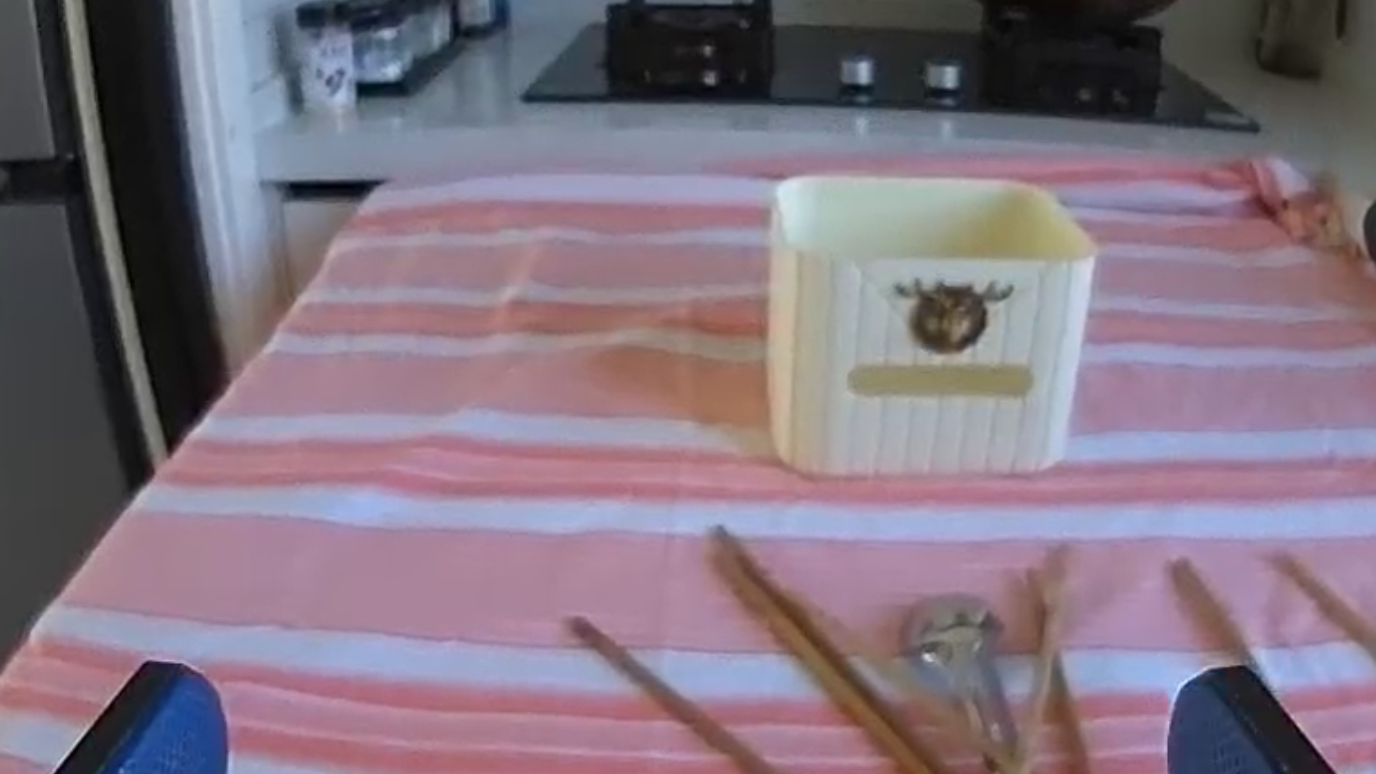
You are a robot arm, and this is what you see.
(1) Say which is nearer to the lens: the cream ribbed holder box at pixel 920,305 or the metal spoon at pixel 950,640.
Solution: Of the cream ribbed holder box at pixel 920,305 and the metal spoon at pixel 950,640, the camera is closer to the metal spoon.
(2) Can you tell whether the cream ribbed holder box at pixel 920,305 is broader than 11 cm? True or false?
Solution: true
